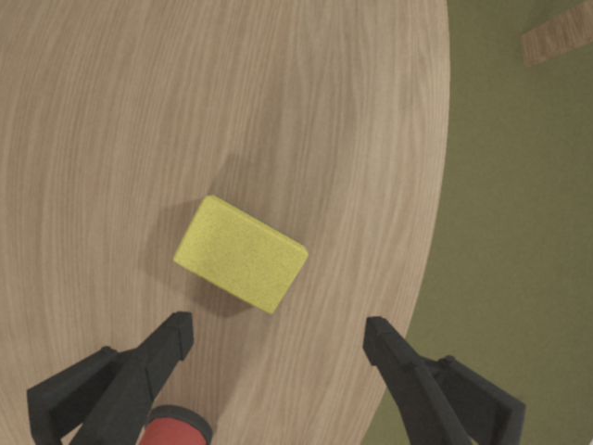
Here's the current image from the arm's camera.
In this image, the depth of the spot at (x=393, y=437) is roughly 1.101m.
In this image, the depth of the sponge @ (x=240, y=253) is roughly 0.240m.
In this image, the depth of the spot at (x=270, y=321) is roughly 0.287m.
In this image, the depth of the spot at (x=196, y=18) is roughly 0.243m.
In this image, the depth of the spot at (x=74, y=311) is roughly 0.269m.
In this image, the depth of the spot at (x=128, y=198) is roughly 0.261m.
